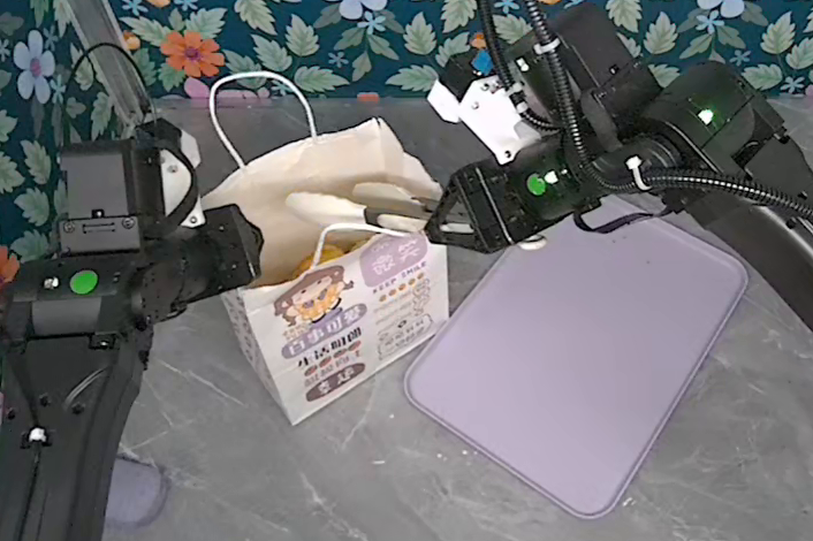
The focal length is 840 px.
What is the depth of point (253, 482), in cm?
89.6
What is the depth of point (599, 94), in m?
0.525
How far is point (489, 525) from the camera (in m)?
0.865
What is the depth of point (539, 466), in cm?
88.7
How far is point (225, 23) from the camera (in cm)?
116.5
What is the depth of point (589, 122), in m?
0.530
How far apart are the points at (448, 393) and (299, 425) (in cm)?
16.6
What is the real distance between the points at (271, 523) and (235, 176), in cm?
36.2
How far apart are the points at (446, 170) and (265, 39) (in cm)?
31.8
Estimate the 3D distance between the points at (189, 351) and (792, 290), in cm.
74.3
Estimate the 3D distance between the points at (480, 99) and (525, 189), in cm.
8.1
